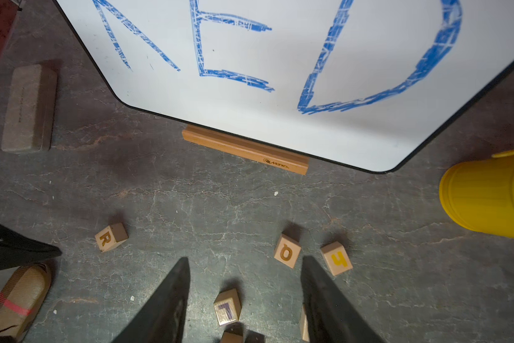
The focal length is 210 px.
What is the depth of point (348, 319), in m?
0.061
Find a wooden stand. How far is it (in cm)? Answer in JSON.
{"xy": [227, 143], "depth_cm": 30.5}
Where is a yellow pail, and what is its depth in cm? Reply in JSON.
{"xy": [487, 189], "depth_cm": 24.1}
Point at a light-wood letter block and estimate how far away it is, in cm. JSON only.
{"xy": [333, 251], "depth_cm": 29.1}
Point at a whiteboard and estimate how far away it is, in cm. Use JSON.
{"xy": [329, 64], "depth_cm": 18.8}
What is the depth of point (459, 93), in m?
0.172
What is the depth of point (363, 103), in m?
0.207
